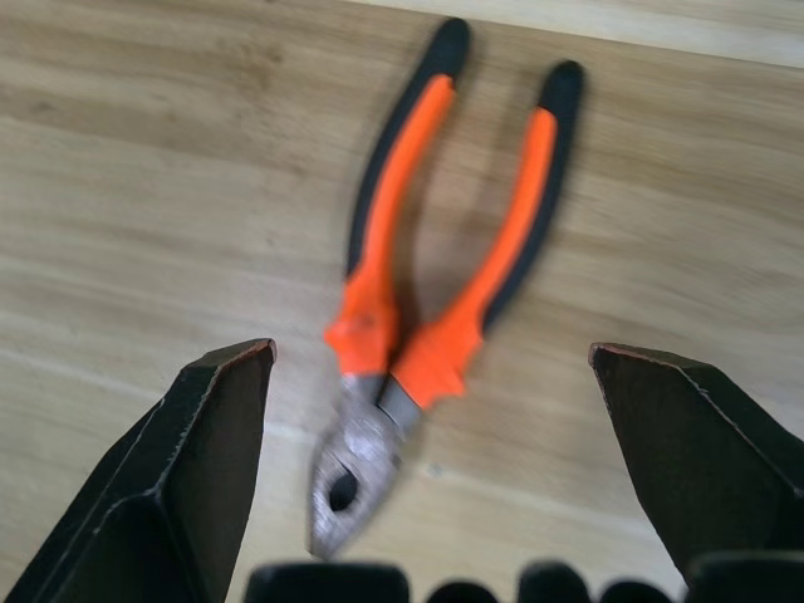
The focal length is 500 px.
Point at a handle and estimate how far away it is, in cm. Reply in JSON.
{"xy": [361, 336], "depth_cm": 14.6}
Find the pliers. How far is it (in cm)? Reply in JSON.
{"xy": [386, 401], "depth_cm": 14.8}
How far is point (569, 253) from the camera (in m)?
0.151
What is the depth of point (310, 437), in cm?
16.0
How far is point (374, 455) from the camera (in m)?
0.152
